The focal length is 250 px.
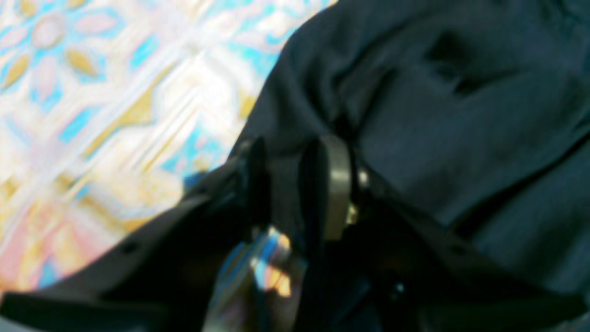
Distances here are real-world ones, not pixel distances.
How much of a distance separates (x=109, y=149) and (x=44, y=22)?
0.061 meters

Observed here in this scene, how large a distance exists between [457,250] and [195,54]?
0.401 feet

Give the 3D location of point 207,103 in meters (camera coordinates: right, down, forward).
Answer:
(-0.041, -0.029, 0.111)

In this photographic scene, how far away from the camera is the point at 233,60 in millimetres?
115

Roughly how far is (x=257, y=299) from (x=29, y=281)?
0.286 ft

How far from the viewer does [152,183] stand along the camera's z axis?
10.4 centimetres

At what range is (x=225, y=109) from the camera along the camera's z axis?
112 mm

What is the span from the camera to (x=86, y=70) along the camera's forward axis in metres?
0.104

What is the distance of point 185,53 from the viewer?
0.111 m

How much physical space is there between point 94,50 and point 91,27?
0.011m

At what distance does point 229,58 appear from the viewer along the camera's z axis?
0.377ft

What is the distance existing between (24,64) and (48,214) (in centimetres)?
6.2

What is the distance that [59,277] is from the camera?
9.5 centimetres

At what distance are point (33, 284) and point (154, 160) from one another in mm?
64

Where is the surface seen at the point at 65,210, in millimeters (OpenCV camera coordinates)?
(-92, 16, 97)

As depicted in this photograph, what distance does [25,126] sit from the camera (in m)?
0.098

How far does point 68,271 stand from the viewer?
0.314 feet

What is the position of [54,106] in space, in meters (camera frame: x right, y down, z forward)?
(-0.101, -0.026, 0.101)
